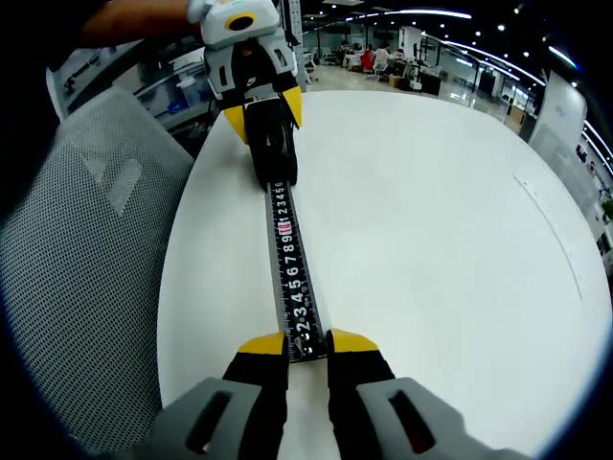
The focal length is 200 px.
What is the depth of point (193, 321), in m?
0.133
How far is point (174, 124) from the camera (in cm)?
77.4
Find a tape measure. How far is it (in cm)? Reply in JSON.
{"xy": [297, 306], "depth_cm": 12.8}
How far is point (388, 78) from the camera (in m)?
3.069
